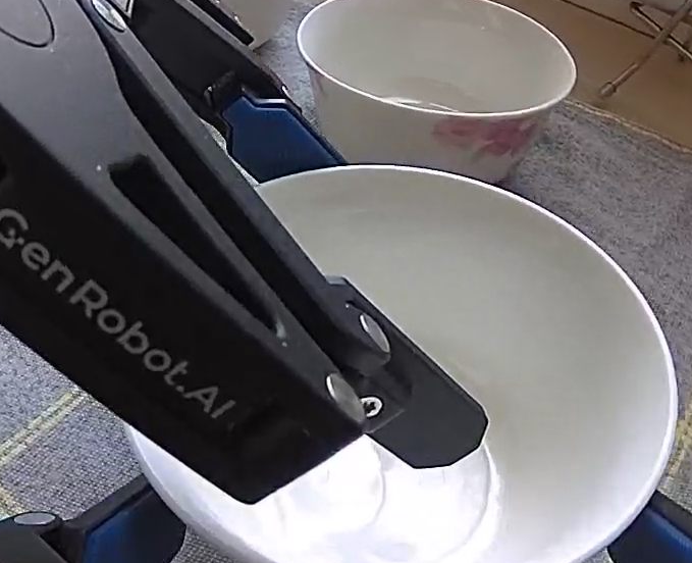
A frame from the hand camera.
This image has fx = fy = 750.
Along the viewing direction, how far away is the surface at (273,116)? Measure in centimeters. 17.4 cm
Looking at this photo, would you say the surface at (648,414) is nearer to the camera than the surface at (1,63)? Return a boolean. False
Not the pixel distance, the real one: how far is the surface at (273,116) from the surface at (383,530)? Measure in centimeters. 9.6 cm
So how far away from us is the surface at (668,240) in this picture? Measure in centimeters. 29.0 cm
